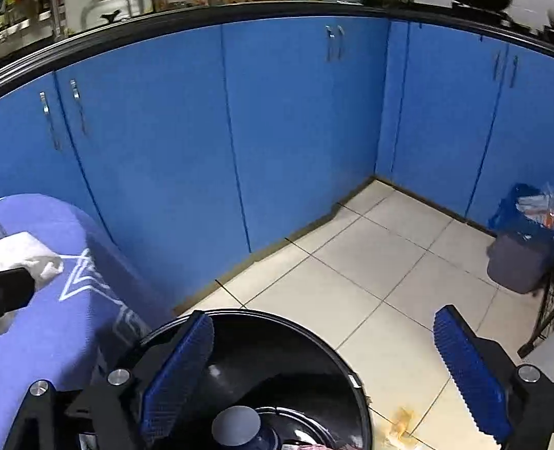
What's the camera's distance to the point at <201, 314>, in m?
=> In this image, the depth of the point at <201, 314> is roughly 0.112 metres.
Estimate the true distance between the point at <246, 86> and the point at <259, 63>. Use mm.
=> The estimated distance from the point at <259, 63> to the point at <246, 86> is 65 millimetres.
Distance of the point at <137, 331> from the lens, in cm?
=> From where the picture was taken, the point at <137, 331> is about 25.9 centimetres away.
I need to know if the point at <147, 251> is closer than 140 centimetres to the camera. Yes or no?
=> yes
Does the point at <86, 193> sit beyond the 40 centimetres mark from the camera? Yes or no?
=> yes
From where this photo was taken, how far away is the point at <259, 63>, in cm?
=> From where the picture was taken, the point at <259, 63> is about 70.1 centimetres away.
